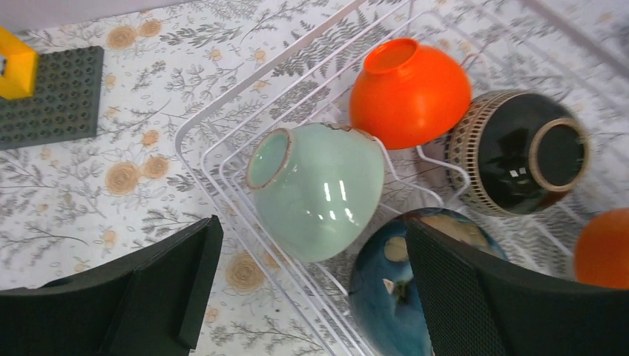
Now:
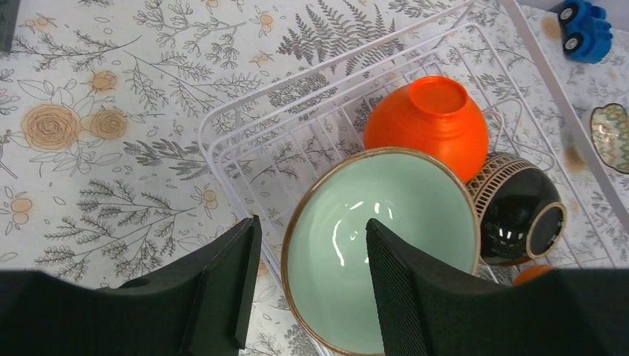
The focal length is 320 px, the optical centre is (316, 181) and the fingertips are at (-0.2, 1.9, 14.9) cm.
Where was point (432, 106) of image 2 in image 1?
[386, 66]
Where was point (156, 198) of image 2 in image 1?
[193, 214]
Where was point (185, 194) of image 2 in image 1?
[214, 207]
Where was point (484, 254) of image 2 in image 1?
[507, 203]
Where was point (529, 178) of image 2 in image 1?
[521, 105]
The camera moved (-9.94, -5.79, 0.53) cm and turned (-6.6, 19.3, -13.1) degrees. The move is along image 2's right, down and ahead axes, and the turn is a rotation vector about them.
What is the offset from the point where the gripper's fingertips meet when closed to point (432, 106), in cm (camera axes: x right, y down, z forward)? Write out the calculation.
Same point in image 1: (386, 66)
Lens distortion: small
Corrected for the turn = (386, 66) rotated by (6.6, -19.3, 13.1) degrees = (307, 34)
Disparity in x = 307 − 432 = -125 px
Pixels from centre = 307 − 316 = -9 px
Depth = (focal length × move right − pixels from centre × move ahead) ÷ disparity = (320 × (-9.94) − (-9) × 0.53) ÷ (-125) = (-3180.8 − (-4.77)) ÷ (-125) = -3176.03 ÷ (-125) = 25.4 cm
Right of the camera = (x − centre x) × depth ÷ focal length = (432 − 316) × 25.4 ÷ 320 = 9.2 cm
Down from the camera = (y − centre y) × depth ÷ focal length = (106 − 181) × 25.4 ÷ 320 = -6.0 cm
Offset = (right, down, depth) − fingertips = (9.2, -6.0, 25.4) − (-0.2, 1.9, 14.9) = (9.4, -7.9, 10.5) cm
Between the fingers? no
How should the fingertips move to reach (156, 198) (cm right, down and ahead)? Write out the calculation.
Same point in image 1: (193, 214)
Lens distortion: small
Corrected for the turn = (193, 214) rotated by (6.6, -19.3, 13.1) degrees = (44, 131)
Disparity in x = 44 − 156 = -112 px
Pixels from centre = 44 − 316 = -272 px
Depth = (focal length × move right − pixels from centre × move ahead) ÷ disparity = (320 × (-9.94) − (-272) × 0.53) ÷ (-112) = (-3180.8 − (-144.16)) ÷ (-112) = -3036.64 ÷ (-112) = 27.1 cm
Right of the camera = (x − centre x) × depth ÷ focal length = (156 − 316) × 27.1 ÷ 320 = -13.6 cm
Down from the camera = (y − centre y) × depth ÷ focal length = (198 − 181) × 27.1 ÷ 320 = 1.4 cm
Offset = (right, down, depth) − fingertips = (-13.6, 1.4, 27.1) − (-0.2, 1.9, 14.9) = (-13.4, -0.5, 12.2) cm
Between the fingers? no
